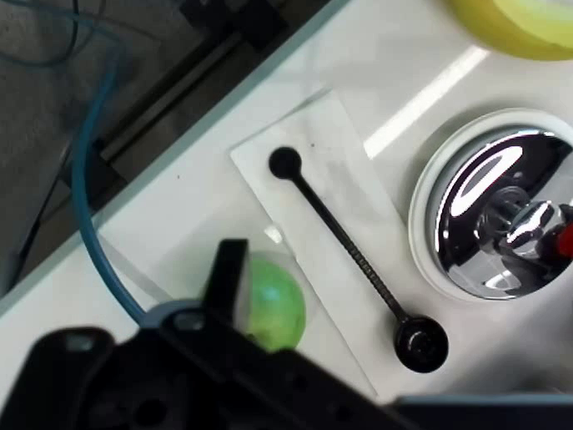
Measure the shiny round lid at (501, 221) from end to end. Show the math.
Physical size ~ 12.4 cm
Endpoints: (452, 282), (566, 141)
Size in pixels = sqrt((566 - 452)**2 + (282 - 141)**2) = 181 px
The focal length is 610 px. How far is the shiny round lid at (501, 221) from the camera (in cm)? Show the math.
Depth = focal length * physical size / size in pixels = 610 * 12.4 / 181 = 41.8 cm
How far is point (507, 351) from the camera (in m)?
0.501
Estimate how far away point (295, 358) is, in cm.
9.7
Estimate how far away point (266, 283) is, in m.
0.372
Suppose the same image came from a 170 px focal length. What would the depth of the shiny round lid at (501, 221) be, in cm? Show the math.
Depth = focal length * physical size / size in pixels = 170 * 12.4 / 181 = 11.6 cm
